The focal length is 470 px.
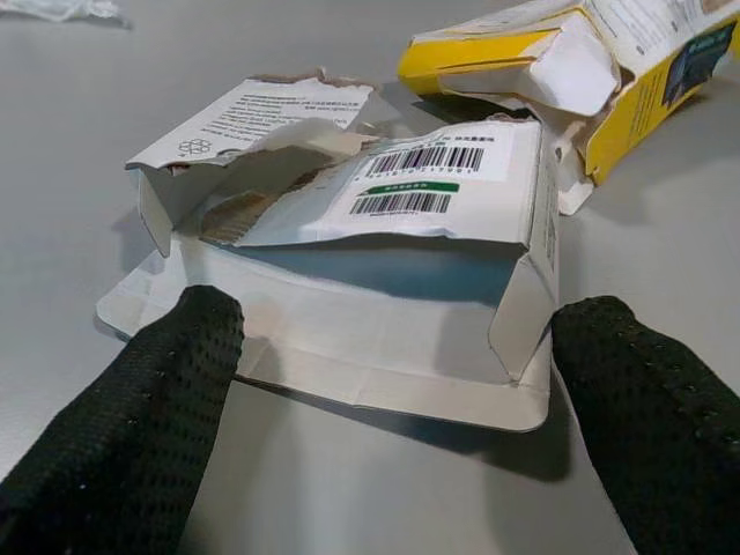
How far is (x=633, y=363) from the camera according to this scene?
7.1 cm

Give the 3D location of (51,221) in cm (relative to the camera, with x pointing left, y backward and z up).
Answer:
(9.3, -13.6, 1.4)

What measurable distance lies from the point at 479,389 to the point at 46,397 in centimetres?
8.9

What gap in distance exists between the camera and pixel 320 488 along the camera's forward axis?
8.8 centimetres

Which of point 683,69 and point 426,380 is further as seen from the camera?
point 683,69

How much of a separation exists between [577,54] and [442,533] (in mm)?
137

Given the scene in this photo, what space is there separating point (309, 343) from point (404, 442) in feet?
0.102

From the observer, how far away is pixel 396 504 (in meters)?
0.086

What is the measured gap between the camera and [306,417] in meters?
0.097

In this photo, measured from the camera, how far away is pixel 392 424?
94 millimetres

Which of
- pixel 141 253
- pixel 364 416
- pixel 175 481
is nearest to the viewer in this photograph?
pixel 175 481

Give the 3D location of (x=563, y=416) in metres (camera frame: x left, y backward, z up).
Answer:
(-0.040, -0.096, -0.030)

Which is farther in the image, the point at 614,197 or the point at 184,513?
the point at 614,197

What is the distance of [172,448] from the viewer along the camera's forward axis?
67mm

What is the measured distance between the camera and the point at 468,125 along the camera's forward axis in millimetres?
133

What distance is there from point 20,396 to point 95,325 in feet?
0.070

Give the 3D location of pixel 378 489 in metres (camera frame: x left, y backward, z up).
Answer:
(-0.002, -0.088, -0.041)

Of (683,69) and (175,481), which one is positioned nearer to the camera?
(175,481)

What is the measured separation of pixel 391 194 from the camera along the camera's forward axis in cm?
11.4

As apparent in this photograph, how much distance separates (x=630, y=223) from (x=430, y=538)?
122mm

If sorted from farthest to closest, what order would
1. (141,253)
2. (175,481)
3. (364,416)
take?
1. (141,253)
2. (364,416)
3. (175,481)

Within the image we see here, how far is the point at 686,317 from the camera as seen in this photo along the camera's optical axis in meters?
0.123

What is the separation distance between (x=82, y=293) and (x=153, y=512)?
0.076 m
